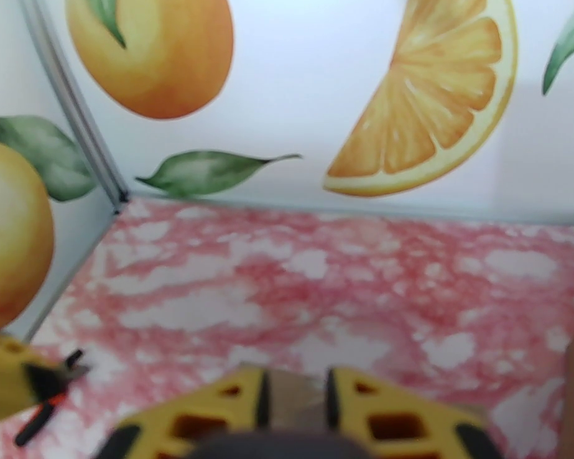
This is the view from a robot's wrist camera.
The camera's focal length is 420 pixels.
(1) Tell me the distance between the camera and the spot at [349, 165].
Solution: 49.5 cm
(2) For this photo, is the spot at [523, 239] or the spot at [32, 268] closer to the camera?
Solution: the spot at [523, 239]
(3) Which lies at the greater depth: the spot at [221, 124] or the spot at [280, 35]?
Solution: the spot at [221, 124]
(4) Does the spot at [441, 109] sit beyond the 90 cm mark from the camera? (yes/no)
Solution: no
